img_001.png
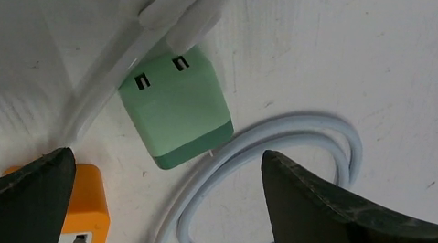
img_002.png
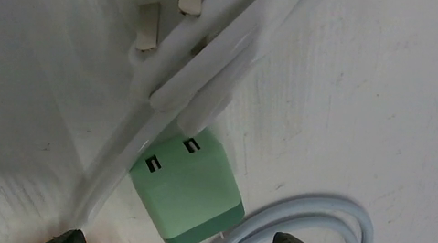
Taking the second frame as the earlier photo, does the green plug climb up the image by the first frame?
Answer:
yes
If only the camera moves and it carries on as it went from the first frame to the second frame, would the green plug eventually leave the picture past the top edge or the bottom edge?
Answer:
the bottom edge
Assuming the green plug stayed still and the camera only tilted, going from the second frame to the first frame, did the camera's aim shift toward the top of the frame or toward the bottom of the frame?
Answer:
toward the bottom of the frame
